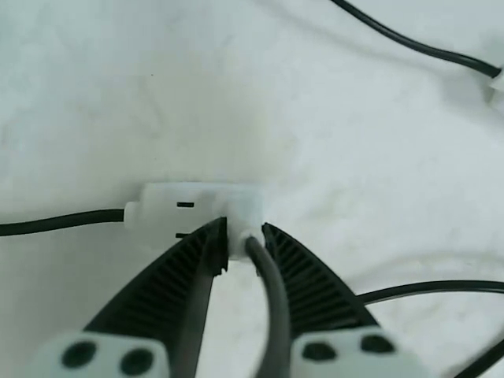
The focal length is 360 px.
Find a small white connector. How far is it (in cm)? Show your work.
Position in the image: (170, 210)
Edge pixels: (124, 217), (262, 222)
Size in the image = sqrt((262 - 124)^2 + (222 - 217)^2) = 138 px
Physical size: about 6.0 cm
Depth = focal length * physical size / size in the image = 360 * 6.0 / 138 = 15.7 cm
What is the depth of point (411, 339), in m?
0.157
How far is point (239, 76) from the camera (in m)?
0.160
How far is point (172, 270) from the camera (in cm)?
10.6
